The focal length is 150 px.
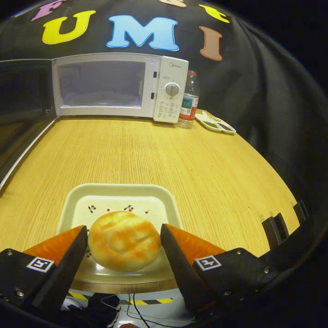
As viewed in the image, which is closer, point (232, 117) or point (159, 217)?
point (159, 217)

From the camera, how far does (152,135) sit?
0.369 meters

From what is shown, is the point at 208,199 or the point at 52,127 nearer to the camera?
the point at 208,199

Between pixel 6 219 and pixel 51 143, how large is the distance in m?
0.222

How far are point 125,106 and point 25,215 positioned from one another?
0.395 m

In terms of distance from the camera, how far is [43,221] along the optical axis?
12.9 cm

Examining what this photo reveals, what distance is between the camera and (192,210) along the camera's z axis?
206 mm

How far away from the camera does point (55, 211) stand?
0.147 m

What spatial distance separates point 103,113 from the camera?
0.388m

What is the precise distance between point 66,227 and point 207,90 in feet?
2.719

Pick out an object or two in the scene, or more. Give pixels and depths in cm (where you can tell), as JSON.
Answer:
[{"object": "plastic water bottle", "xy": [189, 102]}, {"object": "white square plate", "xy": [120, 196], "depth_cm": 19.7}, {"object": "white microwave", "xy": [170, 89], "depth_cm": 34.7}, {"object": "round golden bread bun", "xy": [124, 246]}, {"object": "wooden table", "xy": [148, 150], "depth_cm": 30.8}]

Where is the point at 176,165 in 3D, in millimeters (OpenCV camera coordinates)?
(24, 3, 286)

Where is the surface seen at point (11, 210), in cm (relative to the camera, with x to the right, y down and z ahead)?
(-21.1, 7.8, 11.8)

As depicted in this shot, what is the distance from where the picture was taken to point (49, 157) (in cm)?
22.9

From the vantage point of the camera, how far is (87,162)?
239 millimetres

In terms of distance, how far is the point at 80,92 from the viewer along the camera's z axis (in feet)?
1.100

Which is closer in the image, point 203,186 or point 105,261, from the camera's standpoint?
point 105,261

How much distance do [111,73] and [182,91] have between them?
0.647 ft
